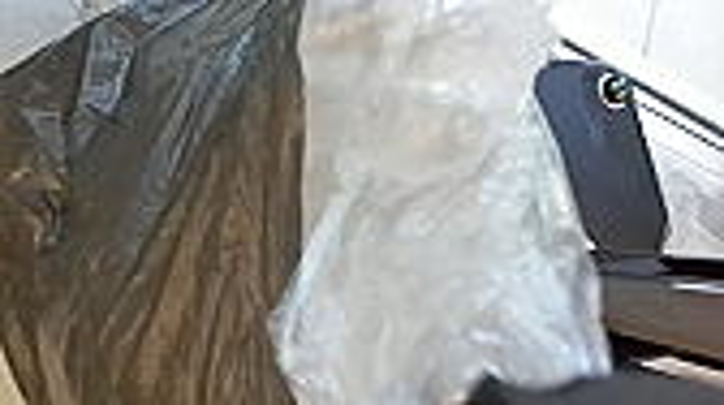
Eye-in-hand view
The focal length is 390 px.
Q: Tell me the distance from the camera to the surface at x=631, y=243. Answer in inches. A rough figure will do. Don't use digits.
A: Twenty-two inches.
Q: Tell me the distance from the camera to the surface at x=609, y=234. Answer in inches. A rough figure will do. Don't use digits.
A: Twenty-two inches.
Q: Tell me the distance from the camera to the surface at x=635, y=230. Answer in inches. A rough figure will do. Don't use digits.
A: Twenty-two inches.
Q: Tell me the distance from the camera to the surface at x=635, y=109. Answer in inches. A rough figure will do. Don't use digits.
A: Twenty-three inches.
